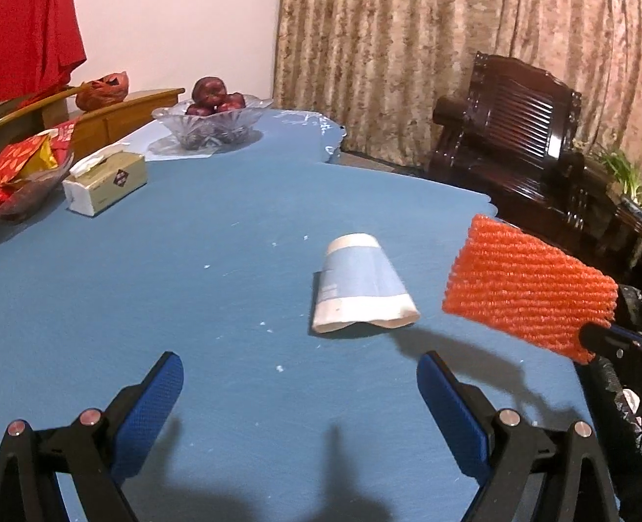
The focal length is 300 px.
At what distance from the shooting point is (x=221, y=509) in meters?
0.117

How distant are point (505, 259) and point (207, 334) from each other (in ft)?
0.714

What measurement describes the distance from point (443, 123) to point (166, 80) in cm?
156.2

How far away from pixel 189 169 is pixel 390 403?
47.0cm

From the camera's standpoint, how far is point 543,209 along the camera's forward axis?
1.006 metres

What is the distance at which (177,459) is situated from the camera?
0.448 feet

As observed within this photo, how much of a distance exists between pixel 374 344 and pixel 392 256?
0.122m

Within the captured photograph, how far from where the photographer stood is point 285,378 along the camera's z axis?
19.4 cm

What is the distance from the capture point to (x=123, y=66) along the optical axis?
3.674 feet

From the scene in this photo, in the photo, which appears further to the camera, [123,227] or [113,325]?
[123,227]

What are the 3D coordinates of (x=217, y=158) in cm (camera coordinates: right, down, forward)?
(-18.9, -19.2, 51.5)

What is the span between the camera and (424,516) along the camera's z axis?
4.77 inches

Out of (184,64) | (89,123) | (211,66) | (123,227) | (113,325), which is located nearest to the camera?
(113,325)

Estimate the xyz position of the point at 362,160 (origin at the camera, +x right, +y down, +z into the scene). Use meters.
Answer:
(0.311, -0.732, 2.119)

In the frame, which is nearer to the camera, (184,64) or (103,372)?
(103,372)

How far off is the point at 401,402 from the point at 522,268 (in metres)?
0.119

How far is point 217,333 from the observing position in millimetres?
217

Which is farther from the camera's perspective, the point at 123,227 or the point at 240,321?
the point at 123,227

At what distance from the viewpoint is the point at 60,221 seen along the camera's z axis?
0.327 m

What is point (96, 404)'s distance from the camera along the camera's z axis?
0.150 m

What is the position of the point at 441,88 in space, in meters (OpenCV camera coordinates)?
(0.827, -1.168, 1.687)

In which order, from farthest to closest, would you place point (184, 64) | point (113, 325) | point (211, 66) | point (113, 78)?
point (211, 66) > point (184, 64) > point (113, 78) > point (113, 325)

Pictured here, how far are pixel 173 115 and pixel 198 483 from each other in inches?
23.90
